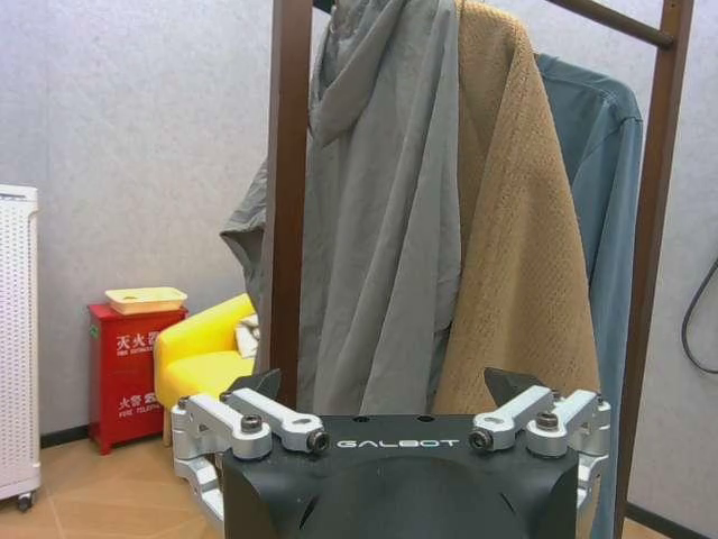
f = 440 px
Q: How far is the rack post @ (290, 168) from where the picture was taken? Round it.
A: roughly 44 centimeters
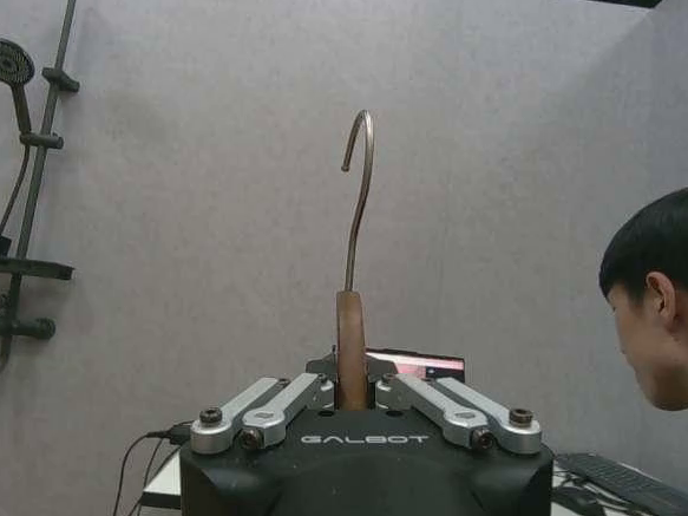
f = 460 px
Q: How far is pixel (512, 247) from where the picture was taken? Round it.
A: roughly 140 centimeters
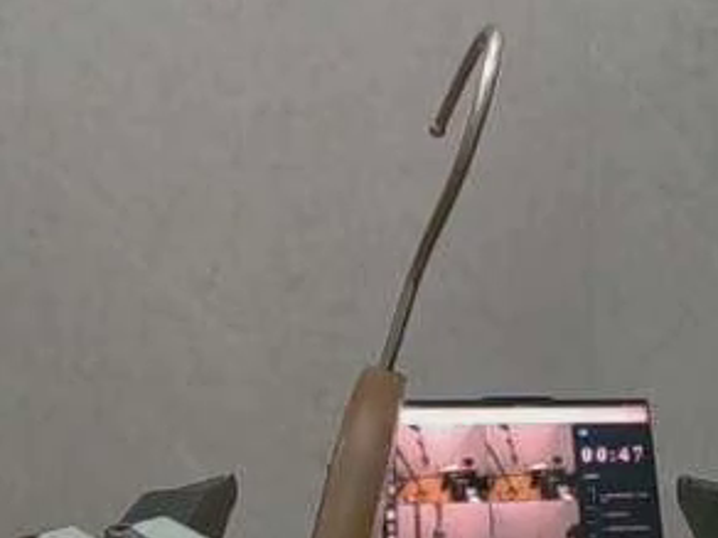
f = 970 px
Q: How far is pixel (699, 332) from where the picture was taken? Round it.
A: roughly 135 centimeters
